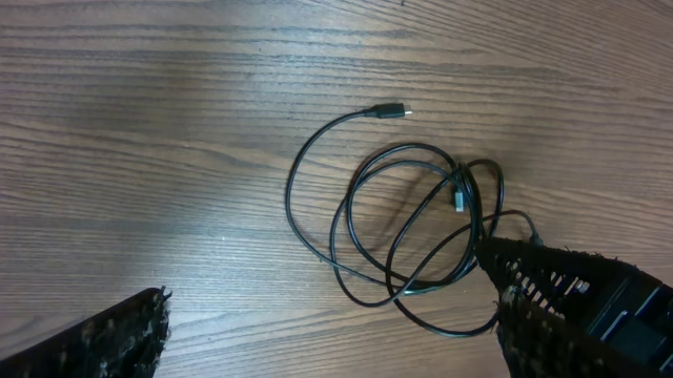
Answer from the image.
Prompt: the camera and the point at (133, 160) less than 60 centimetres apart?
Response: Yes.

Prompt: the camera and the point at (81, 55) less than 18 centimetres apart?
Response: No.

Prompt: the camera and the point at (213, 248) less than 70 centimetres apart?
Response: Yes.

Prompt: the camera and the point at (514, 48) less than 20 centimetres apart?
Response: No.

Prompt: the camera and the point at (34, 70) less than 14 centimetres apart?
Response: No.

